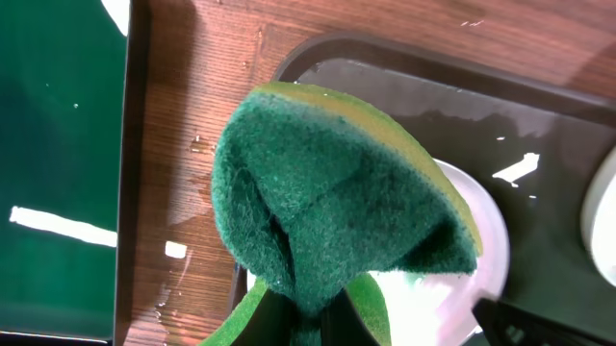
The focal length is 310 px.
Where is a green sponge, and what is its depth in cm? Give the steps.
Location: (339, 203)
Endpoints: (306, 85), (359, 273)
Apparent size = √((359 − 306)² + (273 − 85)²) = 195 px
Physical size ≈ 4.4 cm
Depth = focal length × physical size / apparent size = 310 × 4.4 / 195 = 7.0 cm
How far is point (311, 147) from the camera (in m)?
0.064
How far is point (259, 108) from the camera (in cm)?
6.1
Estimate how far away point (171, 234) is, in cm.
22.3
